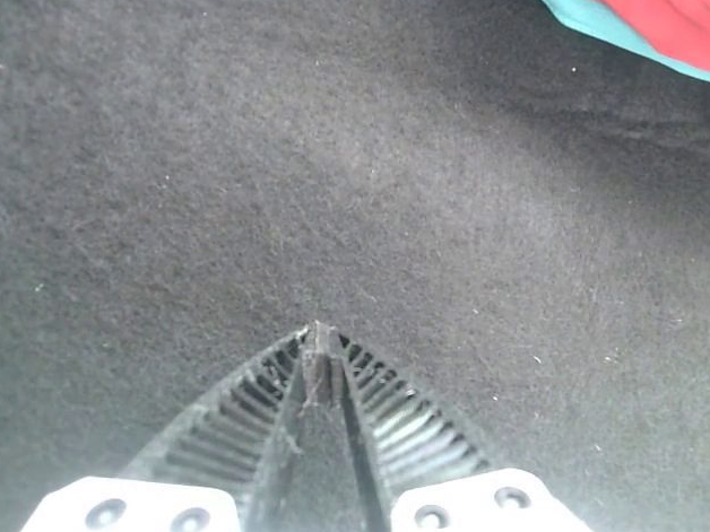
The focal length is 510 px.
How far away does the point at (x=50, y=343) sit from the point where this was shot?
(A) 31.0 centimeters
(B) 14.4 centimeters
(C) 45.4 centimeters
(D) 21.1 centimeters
(B)

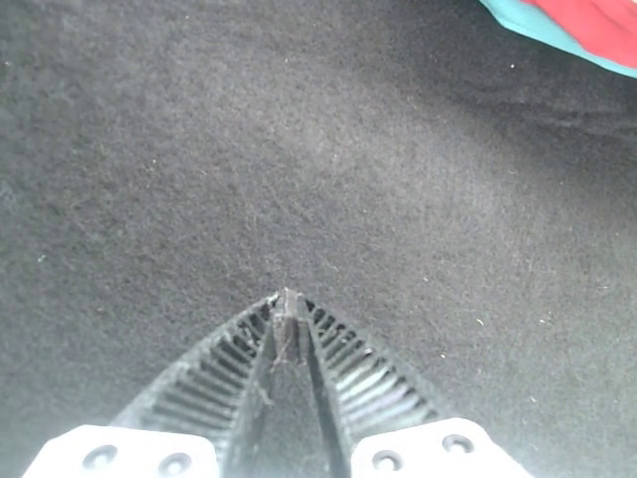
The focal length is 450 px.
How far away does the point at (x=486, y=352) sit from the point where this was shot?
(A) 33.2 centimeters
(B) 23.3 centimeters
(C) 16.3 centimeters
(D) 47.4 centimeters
(C)

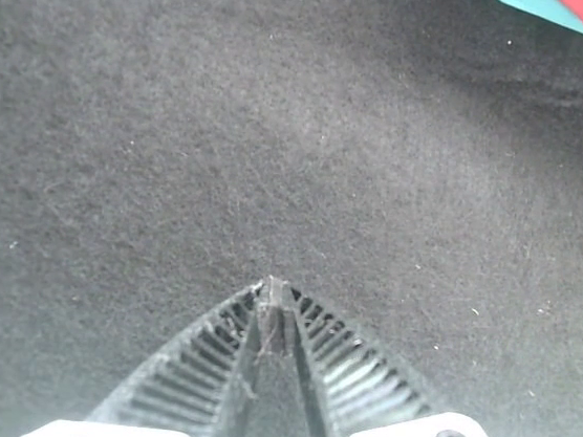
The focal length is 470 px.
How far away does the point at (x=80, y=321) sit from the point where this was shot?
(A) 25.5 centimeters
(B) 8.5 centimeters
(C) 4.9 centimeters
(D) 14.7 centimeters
(D)

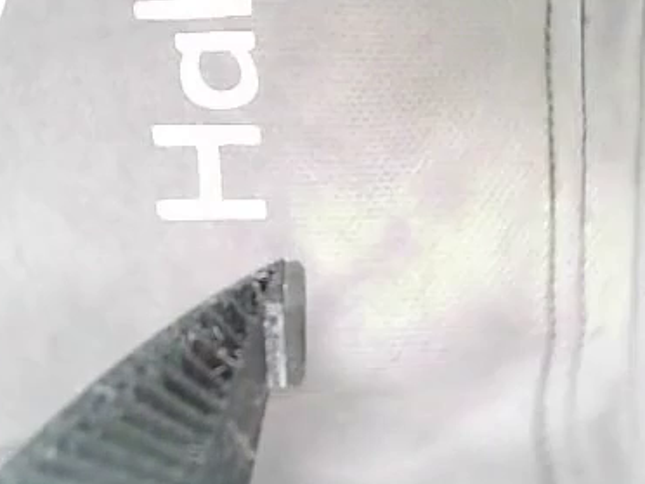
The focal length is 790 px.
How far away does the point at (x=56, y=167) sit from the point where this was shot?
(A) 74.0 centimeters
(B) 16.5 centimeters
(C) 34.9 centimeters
(B)

